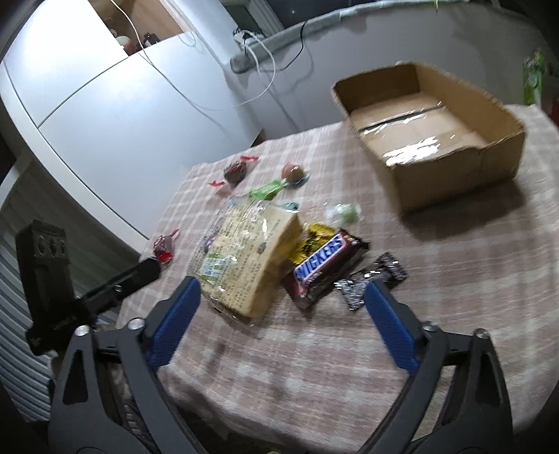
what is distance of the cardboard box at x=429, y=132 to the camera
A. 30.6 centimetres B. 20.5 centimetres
B
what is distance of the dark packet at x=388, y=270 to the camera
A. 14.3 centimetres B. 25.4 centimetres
A
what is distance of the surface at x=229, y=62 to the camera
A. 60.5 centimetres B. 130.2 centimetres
A
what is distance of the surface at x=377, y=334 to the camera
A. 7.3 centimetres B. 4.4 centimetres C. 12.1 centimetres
C
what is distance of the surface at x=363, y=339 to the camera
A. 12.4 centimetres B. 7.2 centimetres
A
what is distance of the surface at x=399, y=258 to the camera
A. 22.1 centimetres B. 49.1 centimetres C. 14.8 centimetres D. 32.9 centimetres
C
